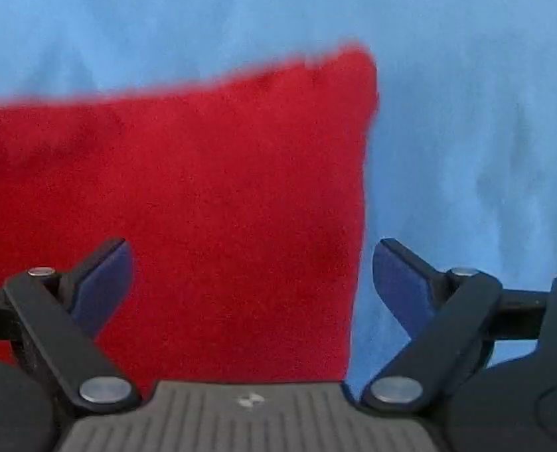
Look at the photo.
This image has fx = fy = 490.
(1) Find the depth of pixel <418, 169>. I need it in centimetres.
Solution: roughly 23.7 centimetres
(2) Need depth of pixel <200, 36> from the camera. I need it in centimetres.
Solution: roughly 31.7 centimetres
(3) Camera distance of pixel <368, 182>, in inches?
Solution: roughly 9.3 inches
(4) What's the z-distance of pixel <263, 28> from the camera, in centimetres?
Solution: roughly 31.3 centimetres
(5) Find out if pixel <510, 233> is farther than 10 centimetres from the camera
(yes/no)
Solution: yes
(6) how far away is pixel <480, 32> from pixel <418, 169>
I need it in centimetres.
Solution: roughly 13.1 centimetres
